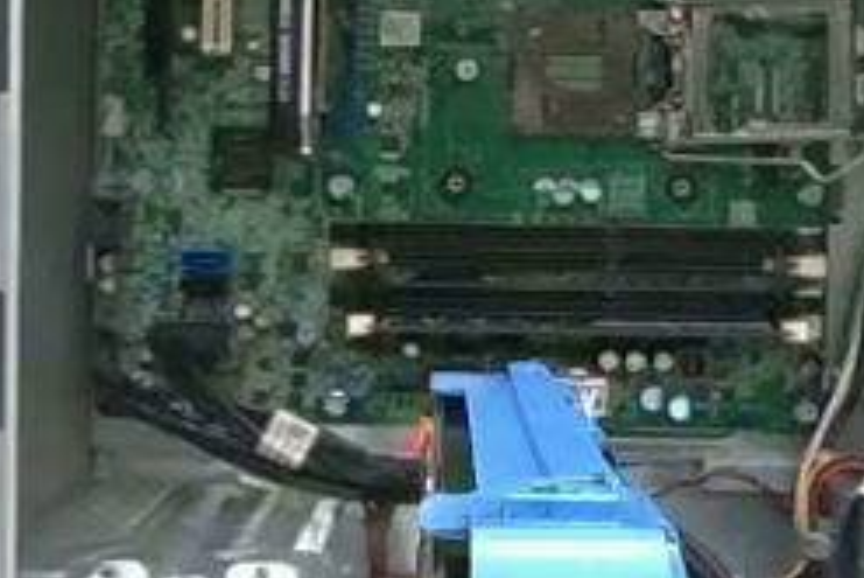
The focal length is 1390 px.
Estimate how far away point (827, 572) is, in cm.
43.1
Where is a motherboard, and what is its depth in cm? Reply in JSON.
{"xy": [473, 33], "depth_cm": 46.4}
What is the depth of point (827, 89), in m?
0.448
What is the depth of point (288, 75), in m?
0.393
